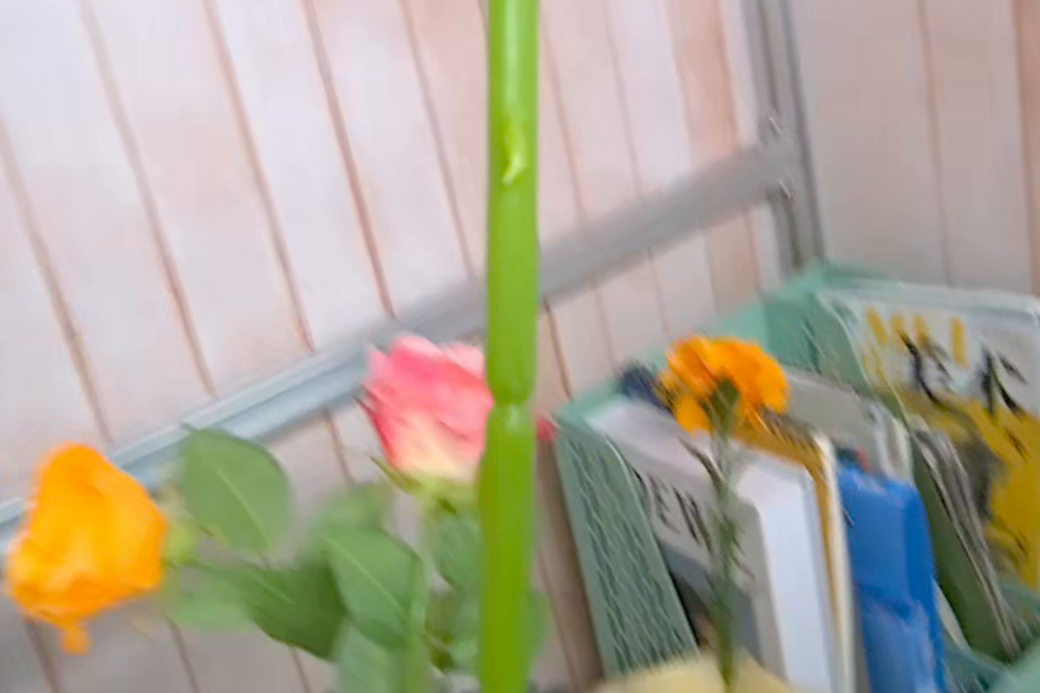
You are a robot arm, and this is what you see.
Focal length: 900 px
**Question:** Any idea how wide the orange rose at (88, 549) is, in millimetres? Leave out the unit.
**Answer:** 52

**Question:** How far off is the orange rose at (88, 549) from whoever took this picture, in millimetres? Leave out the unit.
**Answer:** 340

